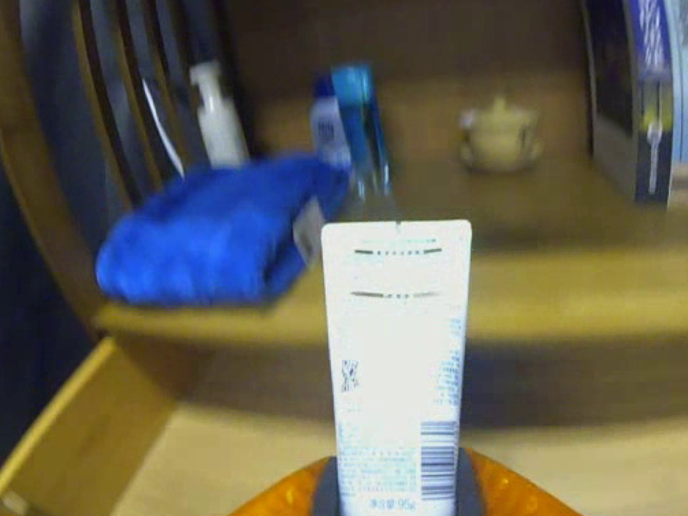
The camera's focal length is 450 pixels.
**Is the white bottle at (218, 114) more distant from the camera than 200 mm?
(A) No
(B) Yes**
B

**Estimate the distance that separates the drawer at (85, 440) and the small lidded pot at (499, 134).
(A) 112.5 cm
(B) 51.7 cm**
B

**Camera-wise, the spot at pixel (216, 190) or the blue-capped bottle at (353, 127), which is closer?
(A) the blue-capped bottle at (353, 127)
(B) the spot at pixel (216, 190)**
B

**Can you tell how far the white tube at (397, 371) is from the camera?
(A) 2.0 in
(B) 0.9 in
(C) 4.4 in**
C

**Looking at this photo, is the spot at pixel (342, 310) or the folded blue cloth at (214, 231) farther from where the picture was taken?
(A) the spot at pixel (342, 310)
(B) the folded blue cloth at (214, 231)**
B

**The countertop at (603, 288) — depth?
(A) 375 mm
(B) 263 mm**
B

